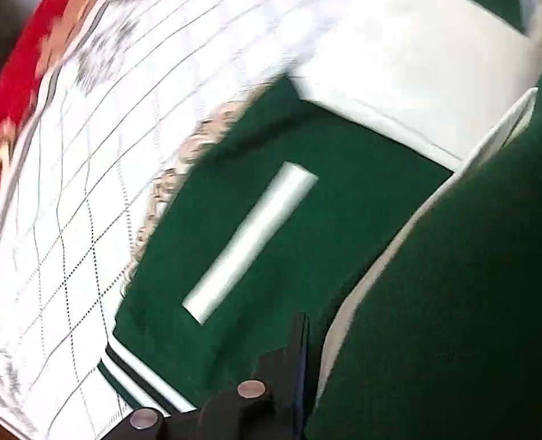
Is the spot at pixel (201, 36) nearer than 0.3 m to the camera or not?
No
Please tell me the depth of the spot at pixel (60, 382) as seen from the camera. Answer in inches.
Estimated at 13.7 in.
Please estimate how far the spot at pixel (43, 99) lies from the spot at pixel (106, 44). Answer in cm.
Just about 14.6 cm.
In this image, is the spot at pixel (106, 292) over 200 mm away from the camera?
Yes
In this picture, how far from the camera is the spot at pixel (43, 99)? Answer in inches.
The depth is 19.2 in.
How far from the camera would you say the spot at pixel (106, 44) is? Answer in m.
Somewhere near 0.473 m.
